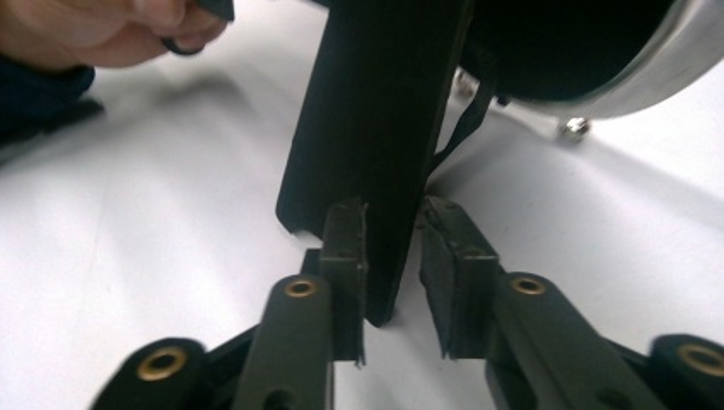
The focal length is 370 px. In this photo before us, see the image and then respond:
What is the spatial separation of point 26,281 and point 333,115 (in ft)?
0.529

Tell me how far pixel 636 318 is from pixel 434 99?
0.307 ft

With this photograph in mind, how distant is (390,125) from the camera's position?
12.4 cm

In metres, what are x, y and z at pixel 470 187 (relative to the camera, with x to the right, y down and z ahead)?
(0.046, -0.008, 0.158)

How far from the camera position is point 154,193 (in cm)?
18.9

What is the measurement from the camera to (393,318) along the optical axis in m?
0.130

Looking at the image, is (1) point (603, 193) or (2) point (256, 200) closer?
(1) point (603, 193)

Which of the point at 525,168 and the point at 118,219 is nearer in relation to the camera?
the point at 525,168

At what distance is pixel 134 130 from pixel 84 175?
3.8 cm

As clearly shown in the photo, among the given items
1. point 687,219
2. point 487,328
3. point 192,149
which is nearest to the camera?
point 487,328

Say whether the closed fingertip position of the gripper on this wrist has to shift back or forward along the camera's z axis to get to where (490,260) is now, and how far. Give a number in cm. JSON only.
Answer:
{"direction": "back", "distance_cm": 4.3}

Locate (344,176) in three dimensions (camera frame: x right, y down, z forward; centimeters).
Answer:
(-0.6, -1.0, 13.6)

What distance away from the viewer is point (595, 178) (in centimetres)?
15.0

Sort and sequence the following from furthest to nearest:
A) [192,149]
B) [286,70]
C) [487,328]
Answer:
[286,70] > [192,149] > [487,328]

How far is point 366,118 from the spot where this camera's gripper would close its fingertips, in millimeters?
41

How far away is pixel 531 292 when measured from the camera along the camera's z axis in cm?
6.4

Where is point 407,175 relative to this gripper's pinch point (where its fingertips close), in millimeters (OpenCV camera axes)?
(5, -15, -1)

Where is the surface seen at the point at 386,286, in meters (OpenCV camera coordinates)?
(0.009, 0.027, 0.125)

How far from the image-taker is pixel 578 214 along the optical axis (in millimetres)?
142

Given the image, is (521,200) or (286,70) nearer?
(521,200)

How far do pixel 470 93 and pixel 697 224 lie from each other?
0.110 metres

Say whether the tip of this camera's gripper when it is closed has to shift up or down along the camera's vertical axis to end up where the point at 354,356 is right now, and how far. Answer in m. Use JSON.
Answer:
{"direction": "down", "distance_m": 0.024}

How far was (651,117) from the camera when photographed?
0.537ft

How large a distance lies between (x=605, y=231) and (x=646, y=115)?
6.9 cm

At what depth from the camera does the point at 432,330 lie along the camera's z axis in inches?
4.92

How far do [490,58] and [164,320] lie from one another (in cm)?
16.1

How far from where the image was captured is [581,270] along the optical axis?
0.420 ft
